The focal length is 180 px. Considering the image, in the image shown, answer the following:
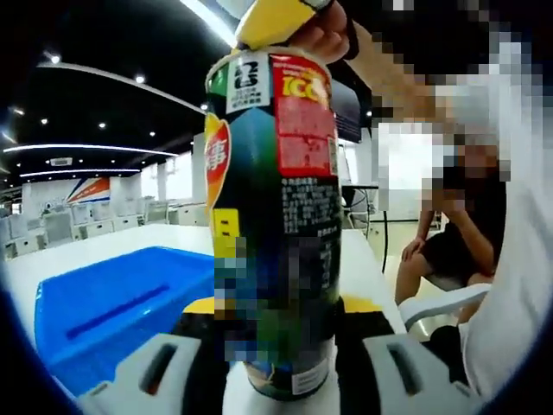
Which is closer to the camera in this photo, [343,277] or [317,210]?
[317,210]

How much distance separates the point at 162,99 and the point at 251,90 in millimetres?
3858

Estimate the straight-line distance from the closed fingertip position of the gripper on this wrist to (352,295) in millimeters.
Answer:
152

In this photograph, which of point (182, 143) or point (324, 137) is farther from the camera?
point (182, 143)

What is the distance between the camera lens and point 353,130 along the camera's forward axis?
953mm

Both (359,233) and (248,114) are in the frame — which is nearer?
(248,114)

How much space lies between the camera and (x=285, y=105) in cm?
6.4

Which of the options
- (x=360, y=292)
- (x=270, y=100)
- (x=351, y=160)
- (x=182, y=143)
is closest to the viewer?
(x=270, y=100)

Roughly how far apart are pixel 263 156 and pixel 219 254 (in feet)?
0.14

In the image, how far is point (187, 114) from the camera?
3240 mm

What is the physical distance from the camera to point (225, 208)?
6.8cm

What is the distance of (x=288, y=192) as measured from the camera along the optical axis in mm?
65

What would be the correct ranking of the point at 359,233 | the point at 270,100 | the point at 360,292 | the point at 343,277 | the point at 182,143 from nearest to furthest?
the point at 270,100
the point at 360,292
the point at 343,277
the point at 359,233
the point at 182,143

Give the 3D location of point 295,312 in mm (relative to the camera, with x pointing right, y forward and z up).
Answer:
(6, 69, -44)

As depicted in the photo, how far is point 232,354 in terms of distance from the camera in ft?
0.22

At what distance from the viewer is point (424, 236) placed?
28.28 inches

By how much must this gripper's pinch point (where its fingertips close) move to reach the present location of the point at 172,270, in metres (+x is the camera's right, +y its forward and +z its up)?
(-0.158, 0.097, -0.037)

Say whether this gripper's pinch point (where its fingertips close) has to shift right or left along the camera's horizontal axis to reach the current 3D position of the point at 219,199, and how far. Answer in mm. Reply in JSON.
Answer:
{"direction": "left", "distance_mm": 22}

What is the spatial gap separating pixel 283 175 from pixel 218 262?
46 mm

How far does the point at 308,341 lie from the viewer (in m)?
0.07

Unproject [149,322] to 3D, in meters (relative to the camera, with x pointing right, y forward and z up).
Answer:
(-0.091, 0.082, -0.077)

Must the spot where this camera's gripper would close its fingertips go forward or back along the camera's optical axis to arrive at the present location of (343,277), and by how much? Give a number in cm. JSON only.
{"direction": "forward", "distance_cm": 14.8}

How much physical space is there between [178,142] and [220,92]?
5706mm

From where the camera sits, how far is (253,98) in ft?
0.21

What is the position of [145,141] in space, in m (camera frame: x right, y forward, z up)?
(-3.801, 3.746, 1.920)

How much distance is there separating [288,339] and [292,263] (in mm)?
39

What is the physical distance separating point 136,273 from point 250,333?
240 mm
